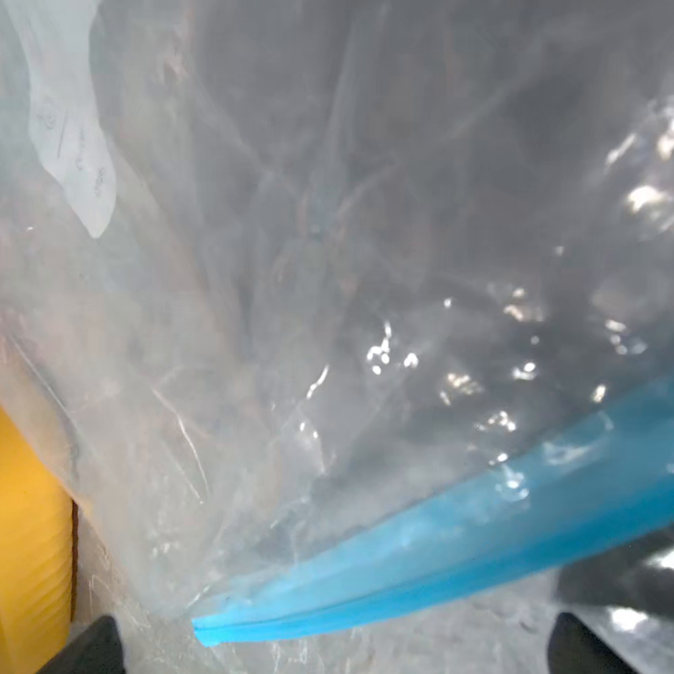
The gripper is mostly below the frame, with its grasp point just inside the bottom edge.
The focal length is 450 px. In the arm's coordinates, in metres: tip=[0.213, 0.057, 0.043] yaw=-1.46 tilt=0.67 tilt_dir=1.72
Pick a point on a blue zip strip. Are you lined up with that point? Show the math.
Blue zip strip: at (430, 552)
Where the gripper would land if it went straight down: (407, 536)
Error right in the image ≈ 0.007 m
Error up in the image ≈ 0.000 m
Image right, in the arm's axes = (cos(yaw), sin(yaw)) = (cos(-1.46), sin(-1.46)) = (0.111, -0.994)
Image up, in the arm's axes = (-sin(yaw), cos(yaw)) = (0.994, 0.111)
Move = error right × image right + error up × image up = 0.007 × (0.111, -0.994) + 0.000 × (0.994, 0.111) = (0.001, -0.007) m
Target = tip + move = (0.213, 0.057) + (0.001, -0.007) = (0.214, 0.050) m
Distance to move = √(0.001² + (-0.007)²) = 0.007 m
Lined up (within 0.02 m)? 0.007 < 0.02, so yes
